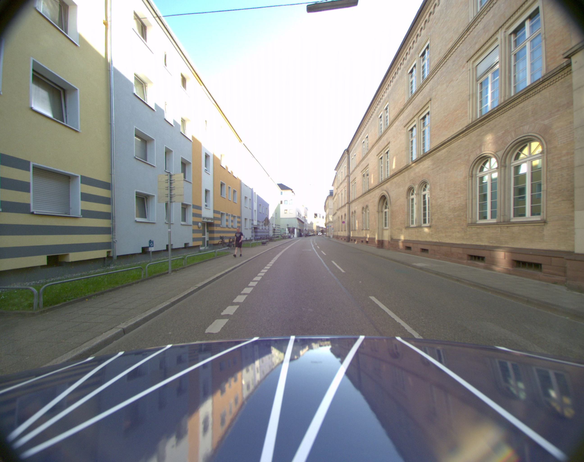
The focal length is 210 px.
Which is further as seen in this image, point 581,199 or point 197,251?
point 197,251

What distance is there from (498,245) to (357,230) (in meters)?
19.8

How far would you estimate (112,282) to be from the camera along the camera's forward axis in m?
6.15

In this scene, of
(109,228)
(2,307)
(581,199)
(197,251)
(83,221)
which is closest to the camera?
(2,307)

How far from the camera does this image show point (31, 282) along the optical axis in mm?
5564

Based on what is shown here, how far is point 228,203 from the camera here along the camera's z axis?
20.0 meters

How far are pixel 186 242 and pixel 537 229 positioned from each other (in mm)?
15590

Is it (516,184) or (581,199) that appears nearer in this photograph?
(581,199)

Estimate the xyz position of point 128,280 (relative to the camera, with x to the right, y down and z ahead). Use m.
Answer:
(-4.92, 1.43, 6.14)

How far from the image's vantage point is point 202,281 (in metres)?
6.78

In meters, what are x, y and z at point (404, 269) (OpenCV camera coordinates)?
(5.20, 1.70, 9.58)

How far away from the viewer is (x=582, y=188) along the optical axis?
16.0 feet

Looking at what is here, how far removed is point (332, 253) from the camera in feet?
49.5

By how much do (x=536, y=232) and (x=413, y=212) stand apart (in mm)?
7873

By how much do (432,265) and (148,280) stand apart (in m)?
11.6

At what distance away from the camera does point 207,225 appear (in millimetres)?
16642

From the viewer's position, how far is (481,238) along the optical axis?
8149 mm

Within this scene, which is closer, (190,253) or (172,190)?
(172,190)

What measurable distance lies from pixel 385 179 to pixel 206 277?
16547 millimetres

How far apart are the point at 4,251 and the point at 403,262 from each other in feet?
47.2

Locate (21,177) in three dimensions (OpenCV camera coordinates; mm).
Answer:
(-6931, -1424, 5225)

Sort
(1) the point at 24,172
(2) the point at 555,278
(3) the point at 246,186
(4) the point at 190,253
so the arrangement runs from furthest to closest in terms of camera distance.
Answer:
(3) the point at 246,186 > (4) the point at 190,253 > (2) the point at 555,278 > (1) the point at 24,172

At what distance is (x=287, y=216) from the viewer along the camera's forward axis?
66375mm
